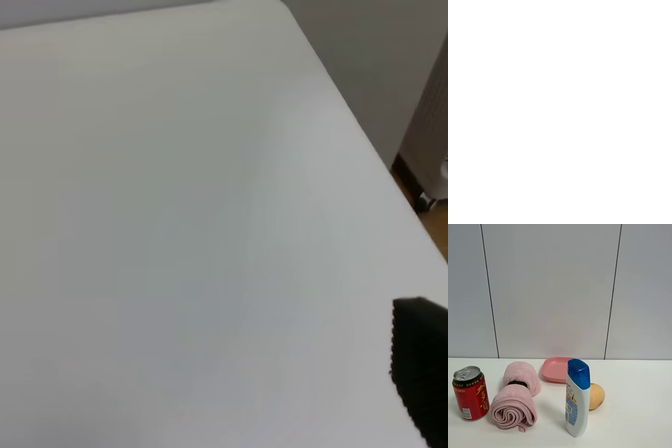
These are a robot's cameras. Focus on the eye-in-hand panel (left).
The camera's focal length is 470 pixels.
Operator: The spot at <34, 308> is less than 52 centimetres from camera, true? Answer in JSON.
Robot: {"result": true}
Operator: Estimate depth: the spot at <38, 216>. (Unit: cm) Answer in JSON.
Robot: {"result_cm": 35.3}
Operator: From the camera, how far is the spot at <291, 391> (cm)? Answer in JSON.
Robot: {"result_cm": 28.3}
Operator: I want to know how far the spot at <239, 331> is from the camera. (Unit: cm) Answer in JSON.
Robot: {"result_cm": 30.4}
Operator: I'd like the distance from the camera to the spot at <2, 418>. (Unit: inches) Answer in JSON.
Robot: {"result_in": 10.7}
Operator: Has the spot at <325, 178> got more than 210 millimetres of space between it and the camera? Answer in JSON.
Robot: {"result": true}
